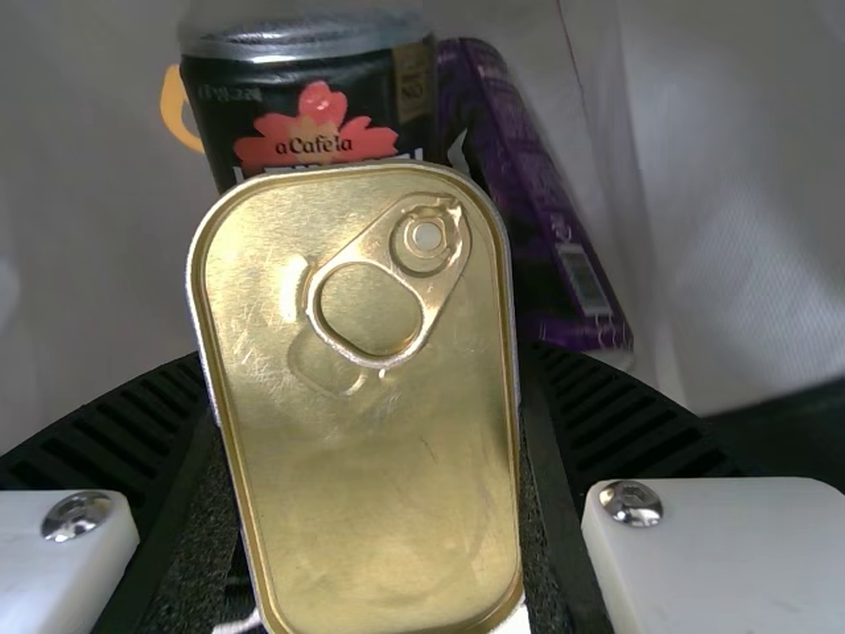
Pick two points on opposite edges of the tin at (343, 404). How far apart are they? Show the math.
Real size ~ 5.2 cm
Edges: (218, 416), (515, 390)
Apparent size = sqrt((515 - 218)**2 + (416 - 390)**2) = 298 px
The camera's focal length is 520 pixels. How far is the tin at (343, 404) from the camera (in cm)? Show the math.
Distance = focal length * real size / apparent size = 520 * 5.2 / 298 = 9.1 cm
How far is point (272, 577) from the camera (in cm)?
9.5
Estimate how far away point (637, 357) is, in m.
0.23
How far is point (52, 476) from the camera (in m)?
0.07
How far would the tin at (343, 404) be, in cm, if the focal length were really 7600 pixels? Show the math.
Distance = focal length * real size / apparent size = 7600 * 5.2 / 298 = 132.6 cm
